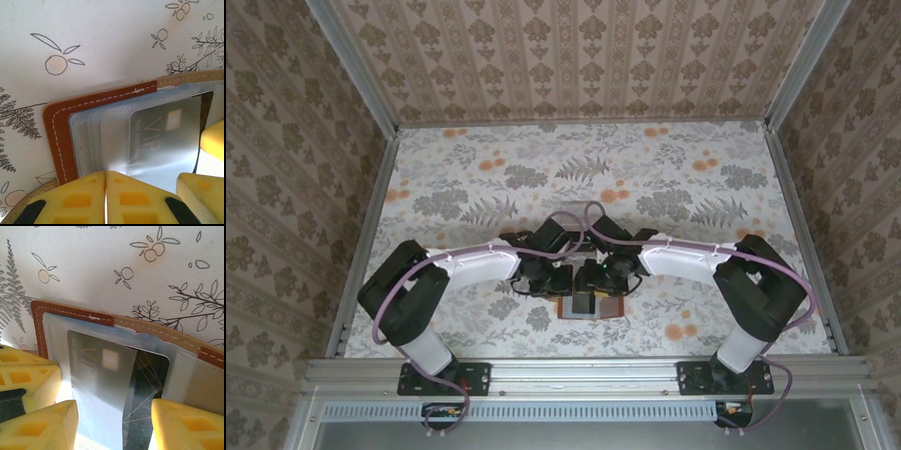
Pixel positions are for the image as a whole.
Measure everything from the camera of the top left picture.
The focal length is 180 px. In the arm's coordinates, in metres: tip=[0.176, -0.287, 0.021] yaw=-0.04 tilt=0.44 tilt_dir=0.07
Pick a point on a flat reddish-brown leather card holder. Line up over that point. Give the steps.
Flat reddish-brown leather card holder: pixel (55, 140)
Going straight down, the gripper lands at: (99, 170)
Offset right in the image ~ -0.020 m
Offset up in the image ~ 0.025 m
Image right, in the arm's axes = (cos(yaw), sin(yaw)) = (cos(-0.04), sin(-0.04)) = (0.999, -0.040)
Image up, in the arm's axes = (-sin(yaw), cos(yaw)) = (0.040, 0.999)
Move = offset right * image right + offset up * image up = -0.020 * (0.999, -0.040) + 0.025 * (0.040, 0.999) = (-0.019, 0.026) m
Goal = tip + move = (0.176, -0.287) + (-0.019, 0.026) = (0.157, -0.261) m
Length of the move = sqrt((-0.019)**2 + 0.026**2) = 0.032 m
Lined up already (within 0.02 m)? 0.032 >= 0.02, so no
